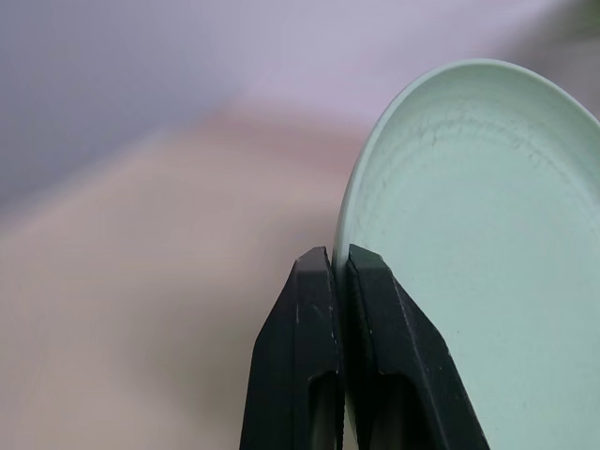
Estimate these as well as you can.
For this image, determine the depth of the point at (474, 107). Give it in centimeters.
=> ~15.2 centimetres
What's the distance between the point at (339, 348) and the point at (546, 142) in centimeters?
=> ~16.3 centimetres
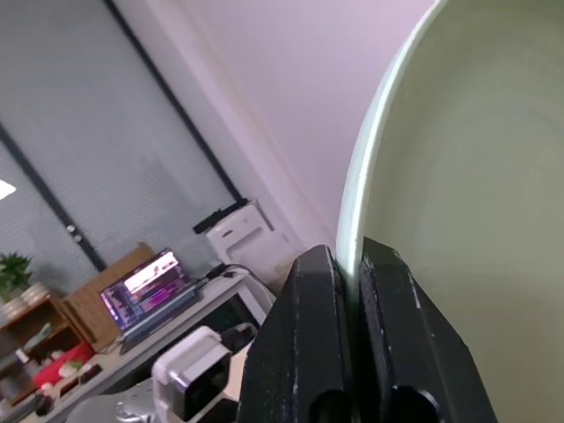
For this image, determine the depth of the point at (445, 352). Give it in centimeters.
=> ~6.3 centimetres
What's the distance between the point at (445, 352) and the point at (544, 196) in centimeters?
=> ~10.6 centimetres
